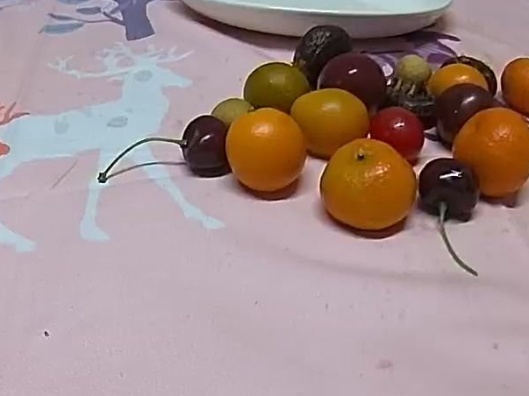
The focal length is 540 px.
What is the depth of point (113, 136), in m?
0.302
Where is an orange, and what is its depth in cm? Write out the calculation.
Location: (369, 183)
Edges: (326, 164), (411, 207)
Apparent size = sqrt((411 - 326)^2 + (207 - 164)^2) = 95 px
Physical size ≈ 4.1 cm
Distance from the camera = focal length * physical size / apparent size = 540 * 4.1 / 95 = 23.3 cm
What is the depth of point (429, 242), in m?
0.225
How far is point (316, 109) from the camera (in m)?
0.262
